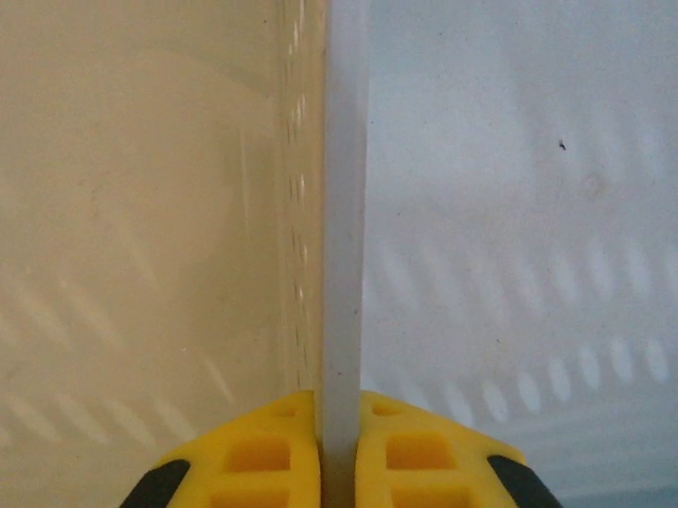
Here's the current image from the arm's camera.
pixel column 556, row 438 distance to camera	169 mm
depth to pixel column 86, row 158	126 mm
pixel column 515, row 322 depth estimate	154 mm
more remote of pixel column 74, row 16 and pixel column 35, row 474	pixel column 35, row 474
pixel column 426, row 327 observed depth	150 mm
camera-to-pixel column 36, row 338 distance	135 mm
pixel column 515, row 322 / pixel column 74, row 16 distance	174 mm
